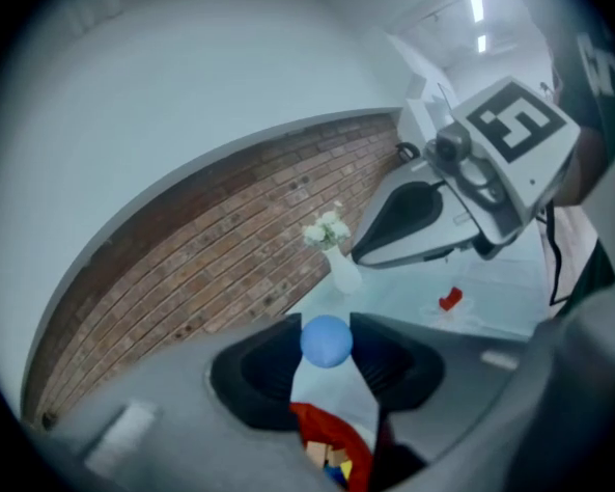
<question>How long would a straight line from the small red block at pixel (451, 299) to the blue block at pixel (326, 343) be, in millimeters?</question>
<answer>Approximately 429 mm.</answer>
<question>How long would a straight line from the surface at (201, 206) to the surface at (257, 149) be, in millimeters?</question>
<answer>Approximately 330 mm.</answer>
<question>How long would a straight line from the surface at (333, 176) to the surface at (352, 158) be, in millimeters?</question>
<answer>Approximately 201 mm.</answer>
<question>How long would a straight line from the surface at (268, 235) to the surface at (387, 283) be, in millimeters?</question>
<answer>Approximately 505 mm.</answer>
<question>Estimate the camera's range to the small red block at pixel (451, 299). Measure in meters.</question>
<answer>Approximately 0.304 m.</answer>
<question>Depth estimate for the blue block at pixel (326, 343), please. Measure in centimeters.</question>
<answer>Approximately 8.6 cm.</answer>
